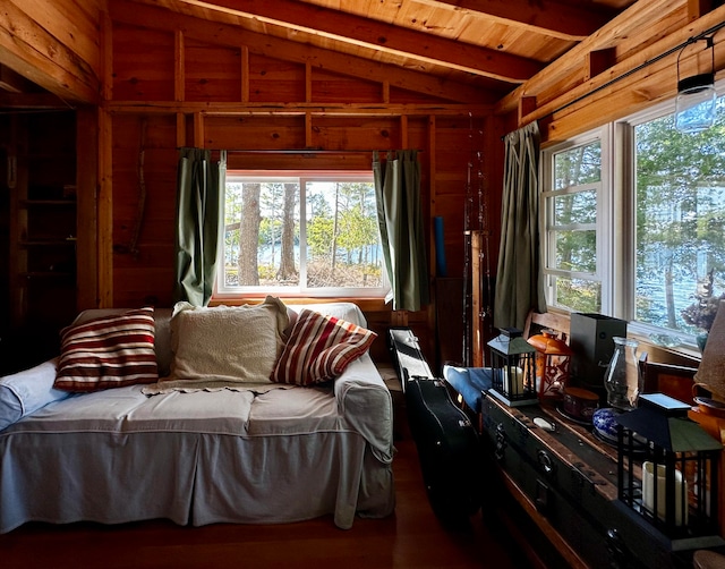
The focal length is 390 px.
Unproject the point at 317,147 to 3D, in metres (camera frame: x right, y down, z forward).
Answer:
(-0.34, -1.04, 2.99)

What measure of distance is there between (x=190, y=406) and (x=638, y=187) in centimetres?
245

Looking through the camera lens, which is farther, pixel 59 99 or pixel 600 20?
pixel 59 99

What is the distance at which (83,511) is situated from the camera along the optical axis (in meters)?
1.81

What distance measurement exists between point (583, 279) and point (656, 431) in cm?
157

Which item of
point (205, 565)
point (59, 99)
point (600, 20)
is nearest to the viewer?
point (205, 565)

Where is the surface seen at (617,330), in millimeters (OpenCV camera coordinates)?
(1018, 183, 1568)

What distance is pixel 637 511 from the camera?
965mm

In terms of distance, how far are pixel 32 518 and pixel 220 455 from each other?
35.5 inches

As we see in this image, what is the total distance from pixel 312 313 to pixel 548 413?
151cm

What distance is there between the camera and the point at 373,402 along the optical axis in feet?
6.13

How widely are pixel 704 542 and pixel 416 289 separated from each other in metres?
2.14

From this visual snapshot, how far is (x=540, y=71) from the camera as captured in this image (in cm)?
243

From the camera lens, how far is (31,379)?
192 centimetres

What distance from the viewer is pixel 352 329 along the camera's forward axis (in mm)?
2467

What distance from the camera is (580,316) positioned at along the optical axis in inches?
65.8

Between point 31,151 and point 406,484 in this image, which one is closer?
point 406,484

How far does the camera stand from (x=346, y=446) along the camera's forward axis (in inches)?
73.2

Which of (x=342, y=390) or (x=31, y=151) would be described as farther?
(x=31, y=151)

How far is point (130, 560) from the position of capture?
1642 millimetres

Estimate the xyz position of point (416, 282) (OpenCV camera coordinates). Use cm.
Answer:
(40, -1, 291)

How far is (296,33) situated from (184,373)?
8.06 feet

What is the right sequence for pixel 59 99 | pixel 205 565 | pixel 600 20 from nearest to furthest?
pixel 205 565 < pixel 600 20 < pixel 59 99
